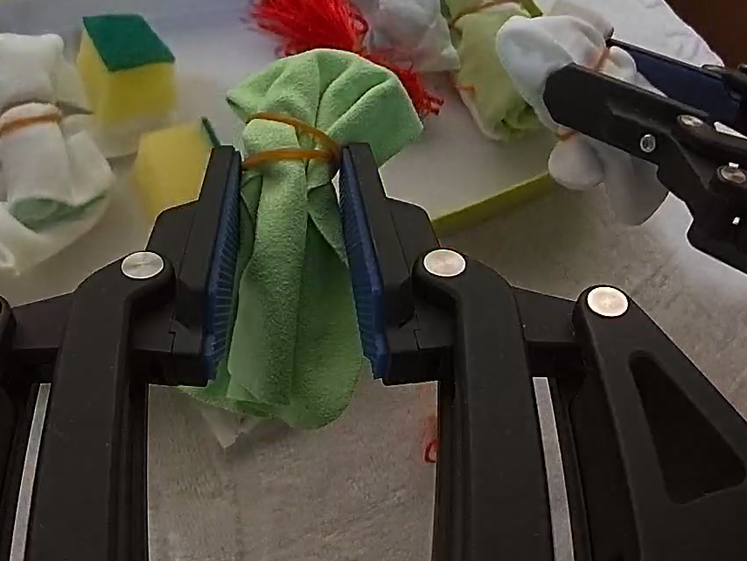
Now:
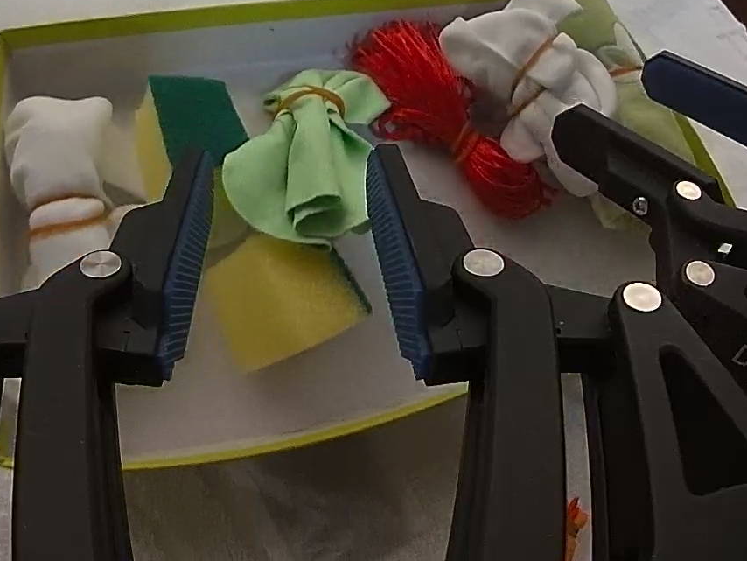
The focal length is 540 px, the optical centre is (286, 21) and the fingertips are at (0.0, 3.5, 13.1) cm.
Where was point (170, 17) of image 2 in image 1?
out of view
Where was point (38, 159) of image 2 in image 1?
[4, 74]
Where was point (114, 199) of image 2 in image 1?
[66, 111]
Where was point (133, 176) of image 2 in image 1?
[79, 92]
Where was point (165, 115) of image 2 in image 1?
[99, 42]
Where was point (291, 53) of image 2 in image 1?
out of view
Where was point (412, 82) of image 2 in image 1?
[312, 18]
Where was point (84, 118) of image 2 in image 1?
[41, 48]
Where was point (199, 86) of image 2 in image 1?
[128, 21]
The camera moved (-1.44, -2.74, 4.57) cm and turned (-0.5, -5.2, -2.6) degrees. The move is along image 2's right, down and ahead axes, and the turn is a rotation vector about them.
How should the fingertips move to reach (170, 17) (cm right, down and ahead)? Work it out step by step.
In image 1: out of view, so can't triangulate
Estimated depth: about 19.7 cm
Right of the camera = (x - centre x) * depth / focal length = (170 - 286) * 19.7 / 540 = -4.2 cm
Down from the camera = (y - centre y) * depth / focal length = (17 - 21) * 19.7 / 540 = -0.1 cm
Offset = (right, down, depth) - fingertips = (-4.2, -0.1, 19.7) - (0.0, 3.5, 13.1) = (-4.2, -3.6, 6.6) cm
Between the fingers? no
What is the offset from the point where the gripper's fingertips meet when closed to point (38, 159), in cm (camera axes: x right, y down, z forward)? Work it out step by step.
In image 1: (4, 74)
Lens distortion: too large to triangulate
Estimated depth: about 14.7 cm
Right of the camera: about -7.5 cm
Down from the camera: about 4.2 cm
Offset = (right, down, depth) - fingertips = (-7.5, 4.2, 14.7) - (0.0, 3.5, 13.1) = (-7.5, 0.7, 1.6) cm
Between the fingers? no
